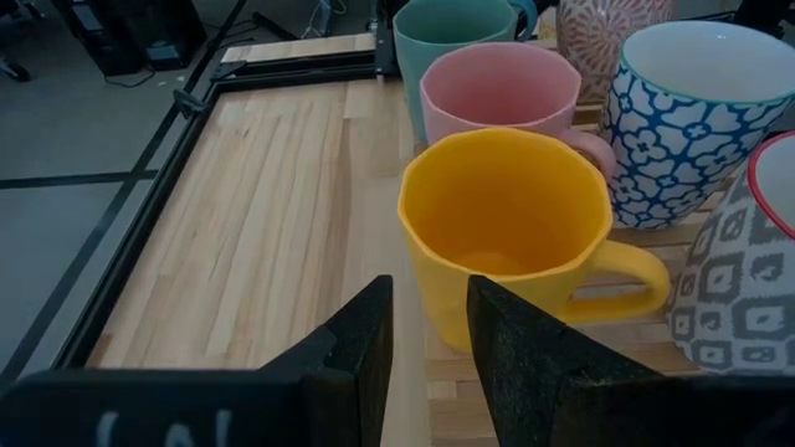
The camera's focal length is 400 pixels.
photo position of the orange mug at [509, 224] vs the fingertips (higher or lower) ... Higher.
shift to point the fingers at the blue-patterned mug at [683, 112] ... 5.0 inches to the right / 1.7 inches up.
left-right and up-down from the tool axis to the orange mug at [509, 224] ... 2.0 inches to the right / 0.8 inches down.
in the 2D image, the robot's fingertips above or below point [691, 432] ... Above.
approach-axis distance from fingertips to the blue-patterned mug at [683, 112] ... 4.1 inches.
